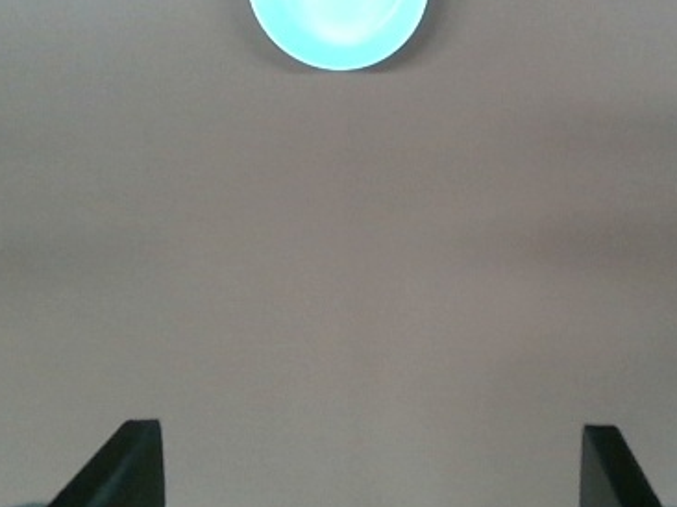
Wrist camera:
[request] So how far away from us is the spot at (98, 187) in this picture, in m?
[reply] 0.573 metres from the camera.
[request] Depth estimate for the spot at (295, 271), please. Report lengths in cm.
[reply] That's 58.5 centimetres.
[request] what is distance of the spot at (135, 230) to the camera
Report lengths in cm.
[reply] I'd say 58.4 centimetres.
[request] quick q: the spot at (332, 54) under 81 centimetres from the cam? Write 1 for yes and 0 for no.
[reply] 1
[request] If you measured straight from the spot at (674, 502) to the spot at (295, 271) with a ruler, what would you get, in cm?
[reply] Somewhere around 40.1 centimetres.
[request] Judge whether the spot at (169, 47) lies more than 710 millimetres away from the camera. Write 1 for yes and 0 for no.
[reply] 0
